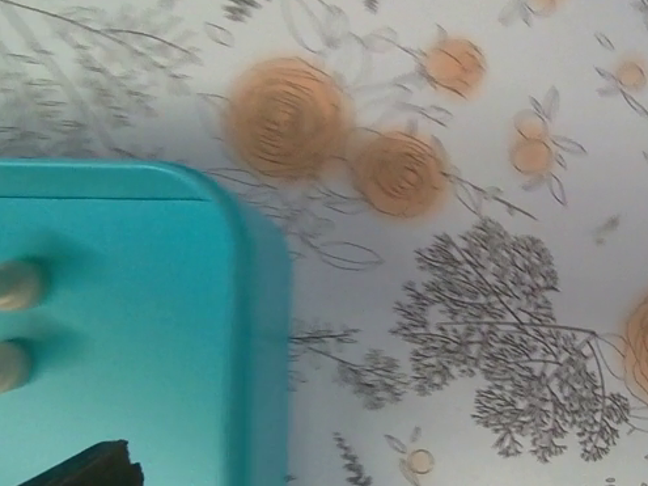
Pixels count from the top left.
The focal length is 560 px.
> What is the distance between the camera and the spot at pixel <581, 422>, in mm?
Around 164 millimeters
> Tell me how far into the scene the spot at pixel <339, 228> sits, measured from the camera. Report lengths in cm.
Around 18.0 centimeters
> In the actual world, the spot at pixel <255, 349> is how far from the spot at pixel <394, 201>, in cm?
Around 7.1 centimeters
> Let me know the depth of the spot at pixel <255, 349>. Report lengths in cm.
Around 13.2 centimeters
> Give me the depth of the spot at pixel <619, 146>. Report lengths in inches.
Around 6.8 inches
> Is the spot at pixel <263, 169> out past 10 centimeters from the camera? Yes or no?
Yes
